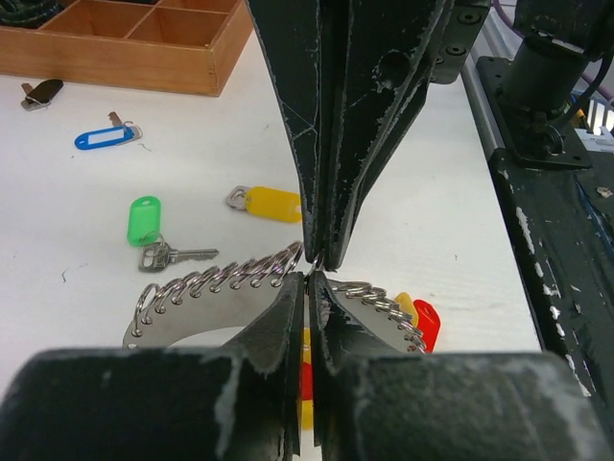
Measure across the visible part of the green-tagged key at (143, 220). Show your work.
Physical size ≈ 2.2 cm
Opposite edges: (129, 220), (160, 220)
Size in the image = 160 - 129 = 31 px
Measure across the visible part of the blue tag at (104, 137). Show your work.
Physical size ≈ 4.9 cm
Opposite edges: (74, 143), (133, 132)
Size in the image = sqrt((133 - 74)^2 + (143 - 132)^2) = 60 px
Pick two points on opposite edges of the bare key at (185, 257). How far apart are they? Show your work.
Physical size ≈ 4.8 cm
Opposite edges: (141, 257), (213, 257)
Size in the image = 213 - 141 = 72 px
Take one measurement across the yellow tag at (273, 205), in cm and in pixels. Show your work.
Physical size ≈ 2.2 cm
Opposite edges: (271, 218), (276, 190)
Size in the image = sqrt((276 - 271)^2 + (218 - 190)^2) = 28 px
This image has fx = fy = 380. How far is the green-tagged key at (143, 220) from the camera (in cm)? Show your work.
Depth = focal length * physical size / size in the image = 380 * 2.2 / 31 = 27.0 cm
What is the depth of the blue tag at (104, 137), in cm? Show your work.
Depth = focal length * physical size / size in the image = 380 * 4.9 / 60 = 31.0 cm
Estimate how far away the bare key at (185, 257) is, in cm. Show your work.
Depth = focal length * physical size / size in the image = 380 * 4.8 / 72 = 25.3 cm
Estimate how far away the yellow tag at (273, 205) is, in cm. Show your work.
Depth = focal length * physical size / size in the image = 380 * 2.2 / 28 = 29.9 cm
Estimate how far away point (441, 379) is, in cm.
3.2
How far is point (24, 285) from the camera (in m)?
0.23
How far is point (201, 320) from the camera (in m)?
0.15
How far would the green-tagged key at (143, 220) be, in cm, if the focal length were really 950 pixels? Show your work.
Depth = focal length * physical size / size in the image = 950 * 2.2 / 31 = 67.4 cm
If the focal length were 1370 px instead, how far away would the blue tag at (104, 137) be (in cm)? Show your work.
Depth = focal length * physical size / size in the image = 1370 * 4.9 / 60 = 111.9 cm
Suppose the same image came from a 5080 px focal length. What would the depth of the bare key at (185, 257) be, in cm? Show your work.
Depth = focal length * physical size / size in the image = 5080 * 4.8 / 72 = 338.7 cm
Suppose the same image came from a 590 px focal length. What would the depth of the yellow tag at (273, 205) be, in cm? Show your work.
Depth = focal length * physical size / size in the image = 590 * 2.2 / 28 = 46.4 cm
